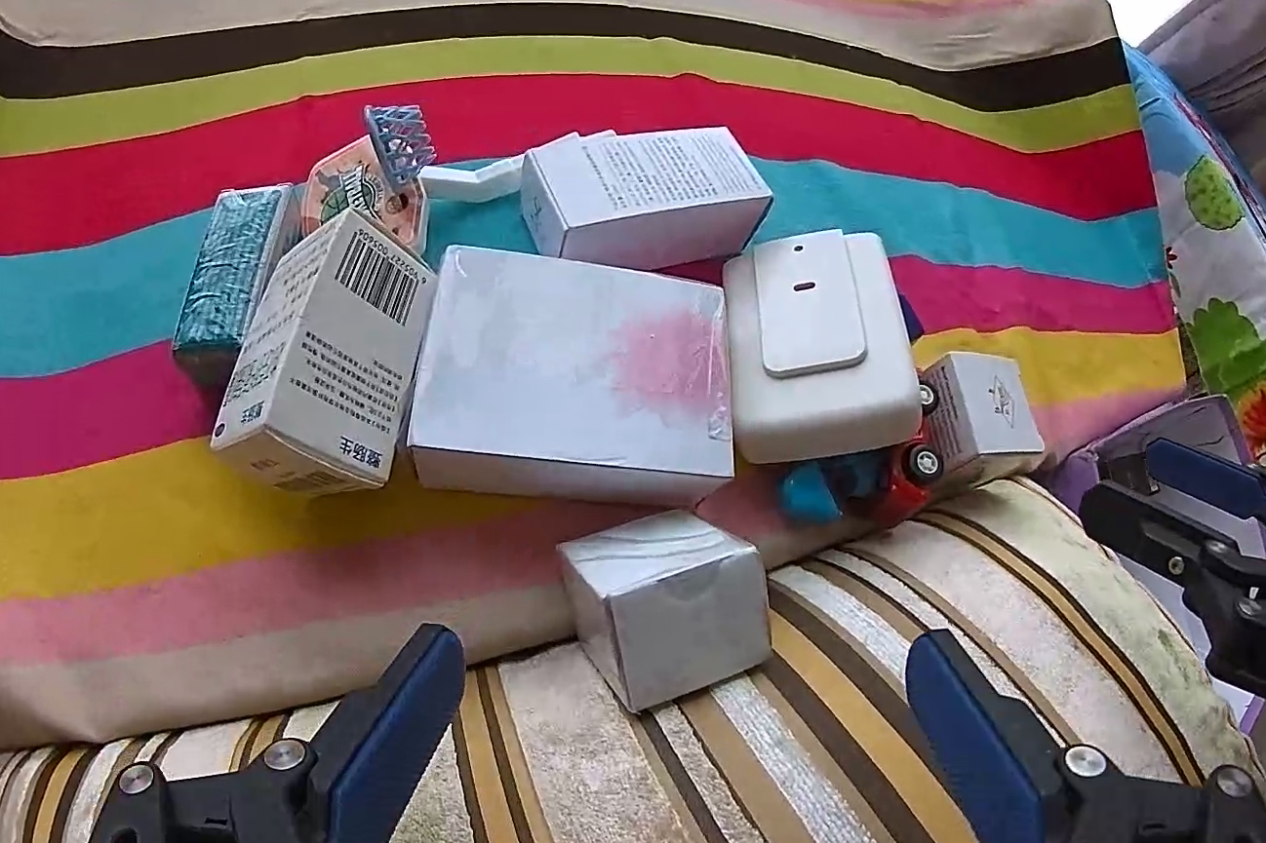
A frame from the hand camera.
<question>Give your best guess for how wide the pink-stained white box seen at <577, 375> is. I need it in m. Digits only.</question>
<answer>0.087</answer>
<question>Work out which of the small silver box seen at <665, 609> and the striped blanket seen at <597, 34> is closer to the camera.</question>
<answer>small silver box</answer>
<question>ok so the pink-stained white box seen at <577, 375> and the barcode box seen at <324, 356>, which one is further away from the camera in this shot</question>
<answer>pink-stained white box</answer>
